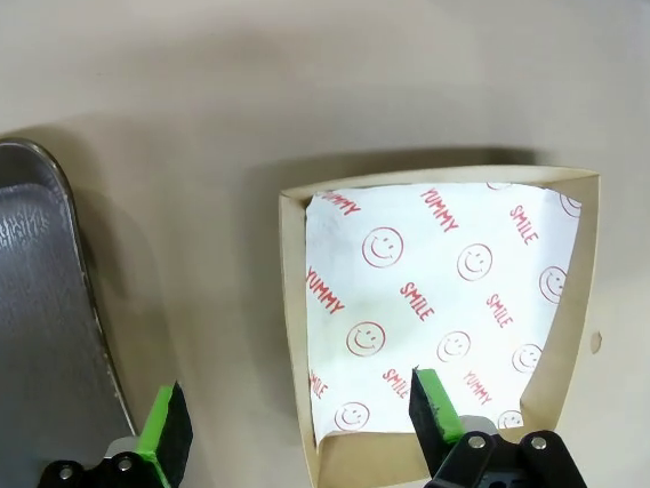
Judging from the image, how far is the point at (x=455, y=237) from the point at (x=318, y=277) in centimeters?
approx. 6.1 cm
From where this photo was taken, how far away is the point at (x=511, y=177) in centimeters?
approx. 15.9 cm
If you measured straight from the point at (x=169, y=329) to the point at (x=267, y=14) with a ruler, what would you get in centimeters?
approx. 14.1 cm
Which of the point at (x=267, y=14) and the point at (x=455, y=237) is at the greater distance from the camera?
the point at (x=455, y=237)
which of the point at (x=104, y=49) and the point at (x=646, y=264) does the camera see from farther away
the point at (x=646, y=264)
